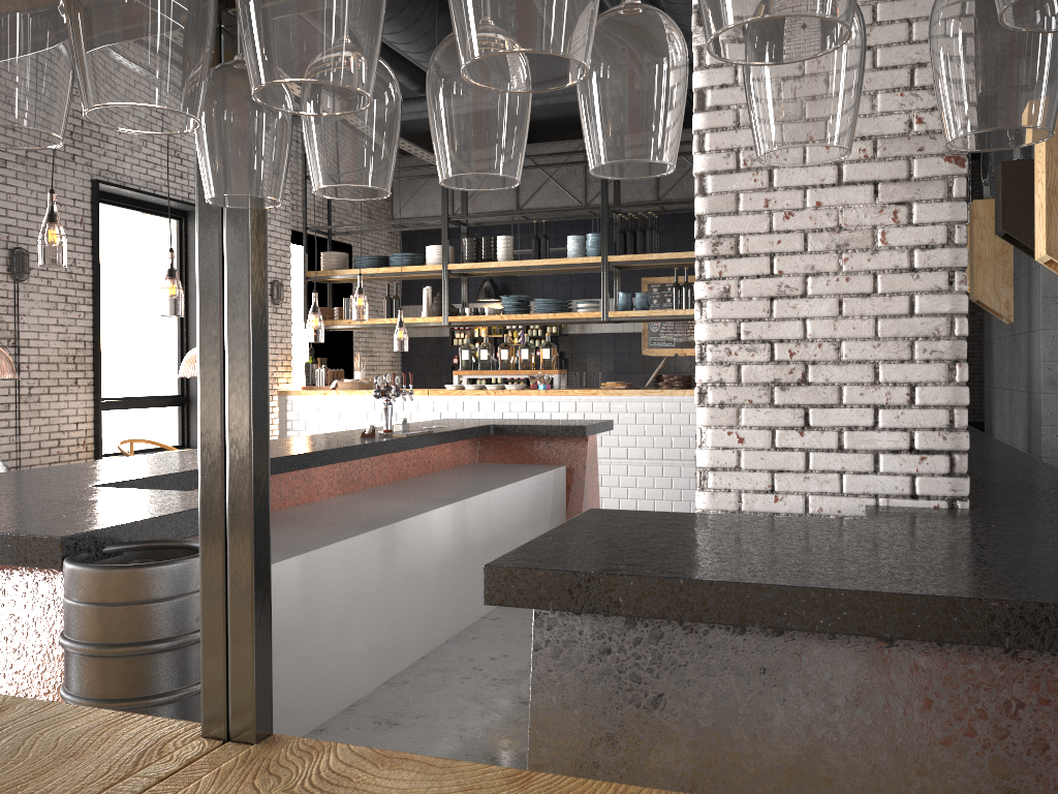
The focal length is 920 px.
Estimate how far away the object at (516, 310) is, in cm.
1057.0
